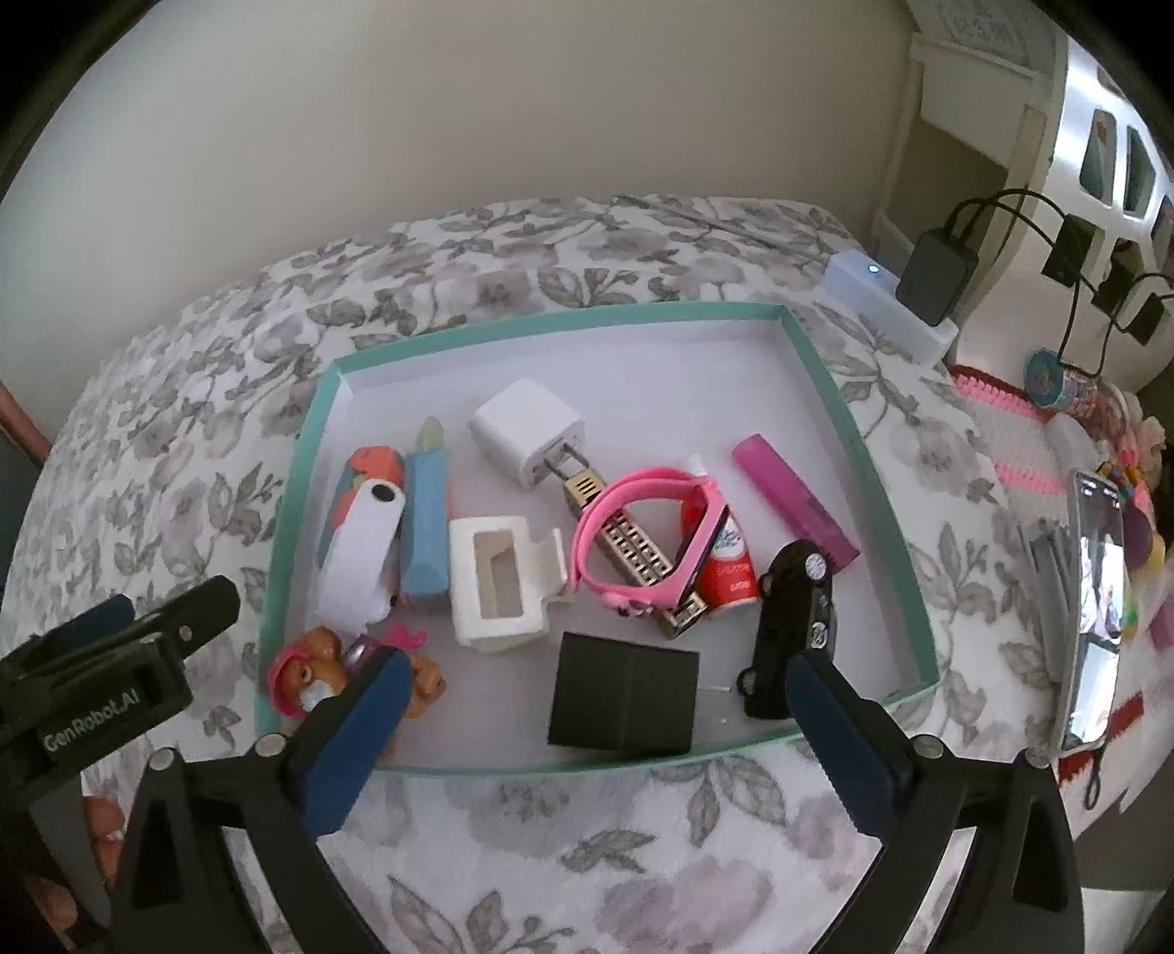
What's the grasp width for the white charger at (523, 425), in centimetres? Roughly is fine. 4 cm
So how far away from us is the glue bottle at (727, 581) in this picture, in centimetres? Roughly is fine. 17 cm
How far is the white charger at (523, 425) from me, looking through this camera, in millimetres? 206 mm
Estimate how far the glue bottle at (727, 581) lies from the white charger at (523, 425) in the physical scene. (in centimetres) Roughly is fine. 11 cm
